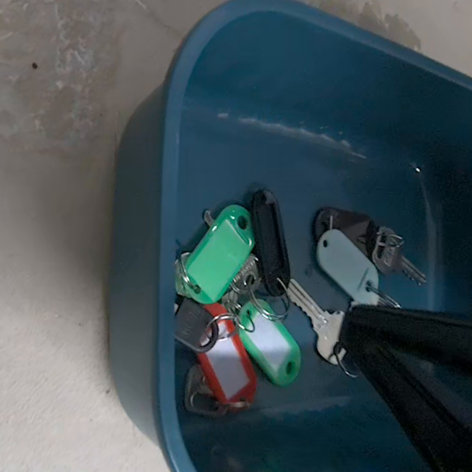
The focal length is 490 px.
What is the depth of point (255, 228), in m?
0.230
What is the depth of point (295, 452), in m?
0.211
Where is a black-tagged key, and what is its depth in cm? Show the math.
Position in the image: (269, 239)
Opposite edges: (259, 190), (279, 295)
Apparent span = √((279 − 259)² + (295 − 190)²) = 107 px
Actual span ≈ 4.8 cm
Depth = focal length × actual span ÷ apparent span = 490 × 4.8 ÷ 107 = 22.0 cm
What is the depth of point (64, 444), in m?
0.185
